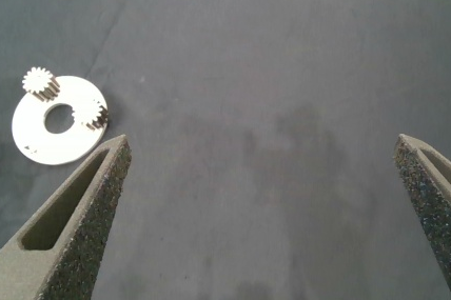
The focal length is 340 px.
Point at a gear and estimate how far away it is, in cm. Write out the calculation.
Pixel: (39, 82)
Edges: (35, 95), (49, 72)
Size in the image = √((49 - 35)² + (95 - 72)²) = 27 px
Actual size ≈ 3.9 cm
Distance from the camera = focal length × actual size / size in the image = 340 × 3.9 / 27 = 49.1 cm
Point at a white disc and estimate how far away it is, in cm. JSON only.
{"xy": [51, 148], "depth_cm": 48.6}
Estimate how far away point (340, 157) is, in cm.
47.0
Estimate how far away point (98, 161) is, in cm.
10.9
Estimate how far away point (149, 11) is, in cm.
55.9
